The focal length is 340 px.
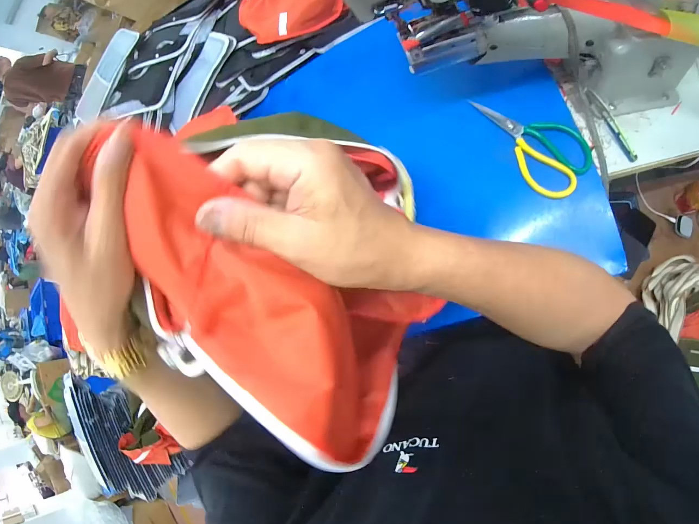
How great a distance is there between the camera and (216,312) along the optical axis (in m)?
0.182

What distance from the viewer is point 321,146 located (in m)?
0.167

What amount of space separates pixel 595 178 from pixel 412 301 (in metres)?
0.316

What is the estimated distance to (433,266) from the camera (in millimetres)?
203

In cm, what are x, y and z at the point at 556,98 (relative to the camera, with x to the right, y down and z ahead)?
(29.4, -24.7, 37.9)

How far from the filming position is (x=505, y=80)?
0.424 meters

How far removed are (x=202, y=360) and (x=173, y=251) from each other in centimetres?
6.5

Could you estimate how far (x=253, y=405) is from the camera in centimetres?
16.9

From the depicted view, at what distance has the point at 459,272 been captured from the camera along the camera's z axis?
206mm

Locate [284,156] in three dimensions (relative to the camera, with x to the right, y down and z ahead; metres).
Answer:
(-0.034, -0.055, 0.166)

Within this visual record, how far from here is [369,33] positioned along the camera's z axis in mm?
531

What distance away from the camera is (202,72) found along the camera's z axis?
0.615 meters

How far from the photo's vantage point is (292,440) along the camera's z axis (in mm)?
166

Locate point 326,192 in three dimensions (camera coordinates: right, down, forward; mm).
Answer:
(-12, -36, 169)

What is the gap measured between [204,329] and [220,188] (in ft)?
0.269

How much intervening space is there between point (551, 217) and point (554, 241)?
0.034 m
